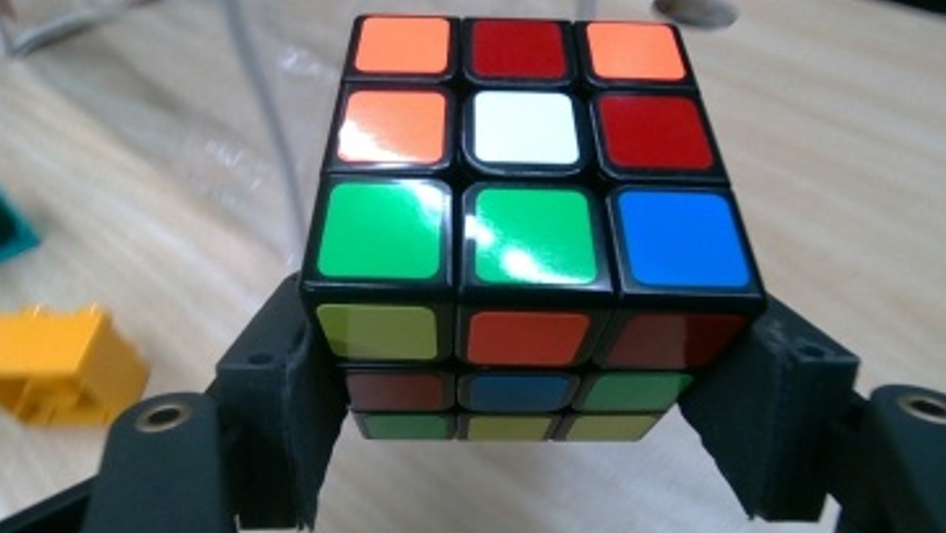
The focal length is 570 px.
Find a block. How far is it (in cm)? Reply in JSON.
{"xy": [50, 365], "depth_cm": 14.3}
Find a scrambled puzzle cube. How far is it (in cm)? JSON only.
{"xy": [534, 282], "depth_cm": 6.7}
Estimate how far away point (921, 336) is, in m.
0.189
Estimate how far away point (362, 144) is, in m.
0.077
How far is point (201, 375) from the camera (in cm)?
17.7
